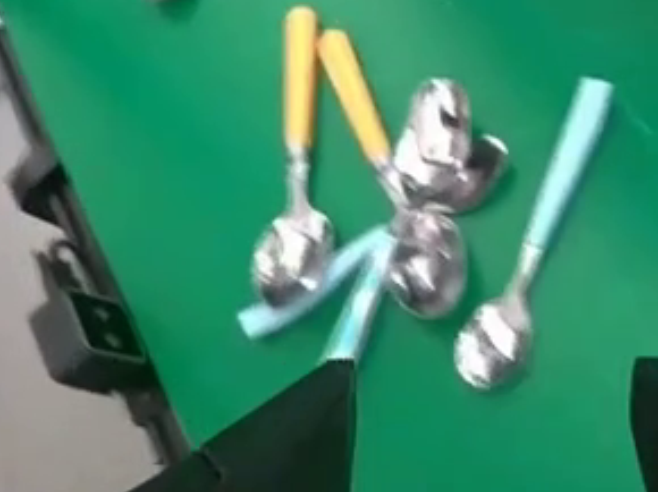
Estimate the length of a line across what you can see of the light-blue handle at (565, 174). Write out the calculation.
Real span: about 8.8 cm
Edges: (539, 248), (600, 80)
Span in the image = sqrt((600 - 539)^2 + (248 - 80)^2) = 179 px
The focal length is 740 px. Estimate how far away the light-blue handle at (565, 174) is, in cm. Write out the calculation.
Distance from the camera = focal length * real span / span in the image = 740 * 8.8 / 179 = 36.4 cm
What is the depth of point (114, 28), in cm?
49.8
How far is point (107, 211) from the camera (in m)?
0.439
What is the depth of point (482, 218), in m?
0.359
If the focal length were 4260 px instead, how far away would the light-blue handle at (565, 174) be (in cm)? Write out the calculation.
Distance from the camera = focal length * real span / span in the image = 4260 * 8.8 / 179 = 209.4 cm
